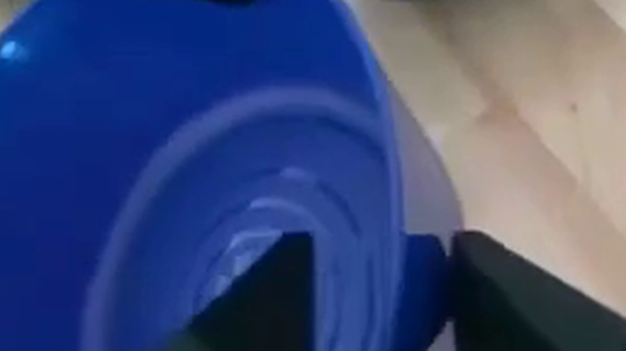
- Could you estimate how far the blue bowl at (142, 303) is from the camera?
a) 9.3 cm
b) 5.0 cm
c) 17.3 cm
- c) 17.3 cm
- Give the depth of pixel (429, 342) relative to the camera.
a) 19.5 cm
b) 5.2 cm
c) 10.1 cm
d) 2.7 cm
- c) 10.1 cm
- how about pixel (512, 135), is it farther than 39 cm from the camera
a) No
b) Yes
- a) No
- Between pixel (369, 15) and pixel (315, 54), what's the distance?
a) 17.0 cm
b) 9.0 cm
c) 32.2 cm
d) 60.8 cm
- a) 17.0 cm
- Which of the two, pixel (369, 15) or pixel (315, 54), is further from the camera?
a) pixel (315, 54)
b) pixel (369, 15)
- b) pixel (369, 15)
- How far is it from pixel (429, 342) over to the blue bowl at (142, 303)?
a) 17.6 cm
b) 8.9 cm
c) 35.0 cm
- b) 8.9 cm
- How far away does pixel (476, 35) sit from the point where this was shot?
a) 16.0 cm
b) 28.9 cm
c) 94.3 cm
d) 52.2 cm
- b) 28.9 cm
- Estimate how far pixel (437, 45) lies from pixel (232, 227) in the physical scene.
a) 15.5 cm
b) 22.8 cm
- a) 15.5 cm
